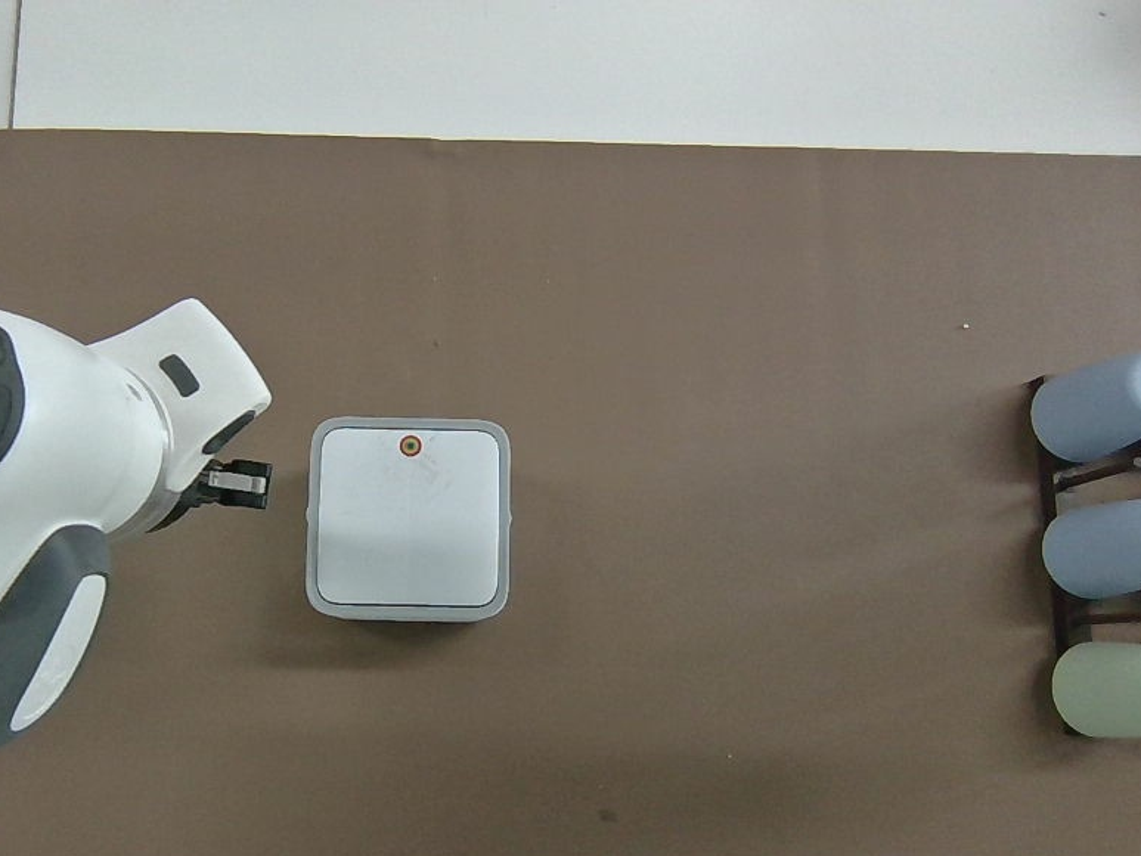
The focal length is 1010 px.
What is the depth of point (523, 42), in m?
0.953
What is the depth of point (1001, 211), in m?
0.927
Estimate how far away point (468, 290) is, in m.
0.917
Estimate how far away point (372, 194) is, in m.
0.928
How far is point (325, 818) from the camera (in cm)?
84.8
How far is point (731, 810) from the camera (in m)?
0.850
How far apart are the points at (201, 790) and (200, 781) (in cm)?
0.8
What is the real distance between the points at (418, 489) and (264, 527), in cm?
18.5
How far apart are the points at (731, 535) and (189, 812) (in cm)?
52.1
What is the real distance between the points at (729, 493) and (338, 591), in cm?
36.8
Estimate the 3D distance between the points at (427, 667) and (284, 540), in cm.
16.6
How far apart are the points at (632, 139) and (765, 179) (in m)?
0.127
